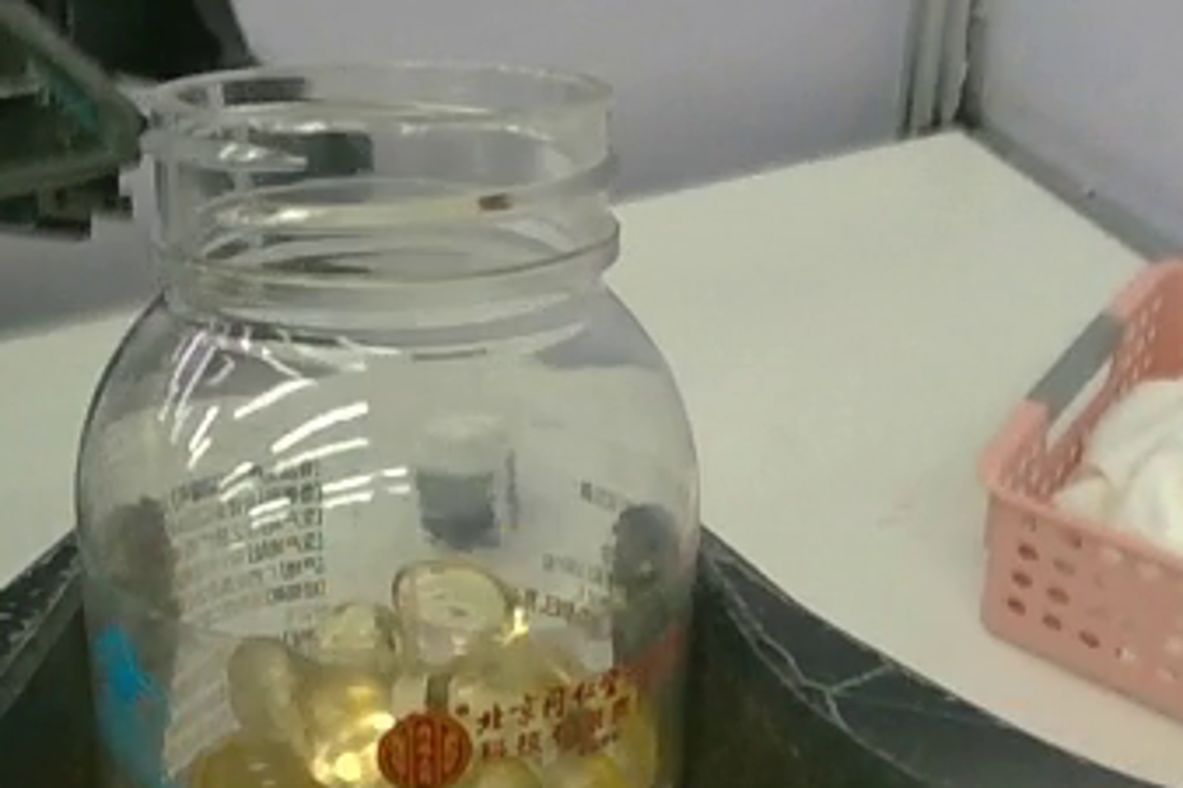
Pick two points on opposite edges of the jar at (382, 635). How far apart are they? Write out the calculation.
Physical size ≈ 4.5 cm
Edge pixels: (92, 635), (684, 635)
Size in the image = 684 - 92 = 592 px
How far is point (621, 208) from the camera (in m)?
0.898
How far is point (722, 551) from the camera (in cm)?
12.5
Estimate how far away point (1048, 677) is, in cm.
55.4
